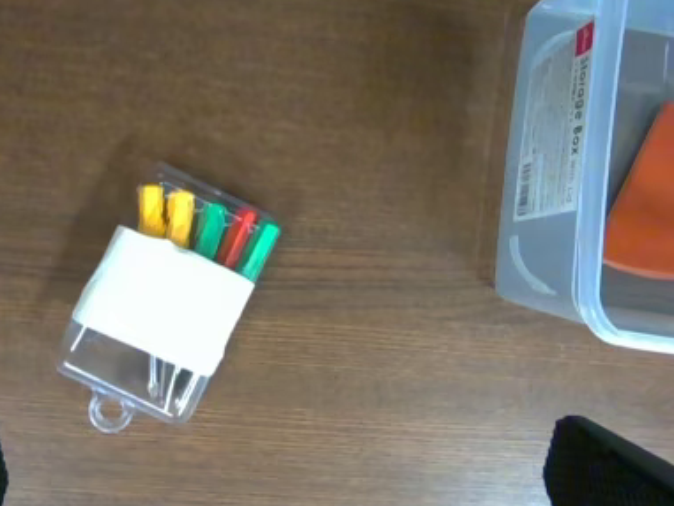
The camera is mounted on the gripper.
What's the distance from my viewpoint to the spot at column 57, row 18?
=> 28.0 centimetres
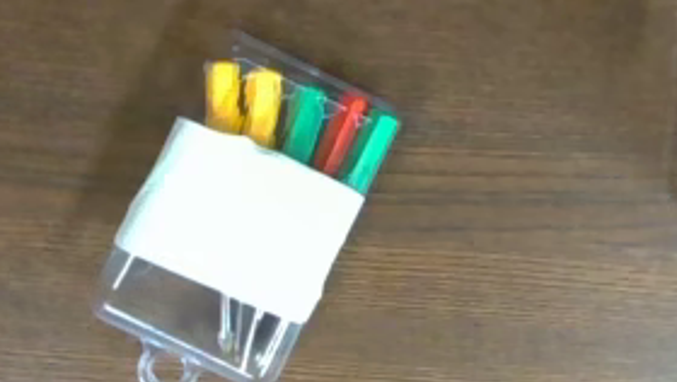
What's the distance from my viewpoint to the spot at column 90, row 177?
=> 29.8 centimetres
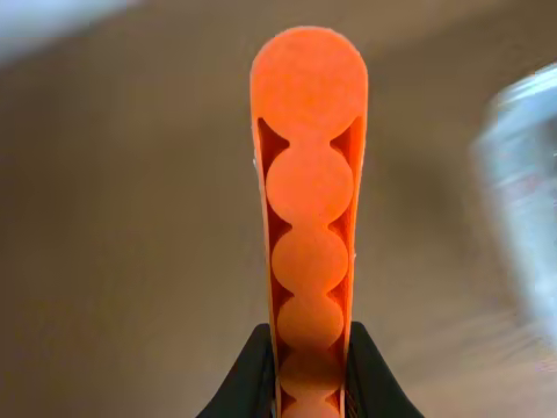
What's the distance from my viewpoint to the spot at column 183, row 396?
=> 34.2 centimetres
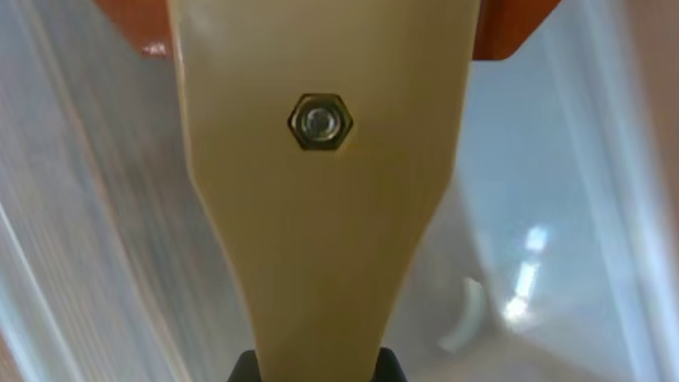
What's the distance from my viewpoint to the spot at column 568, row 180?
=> 27.5 centimetres
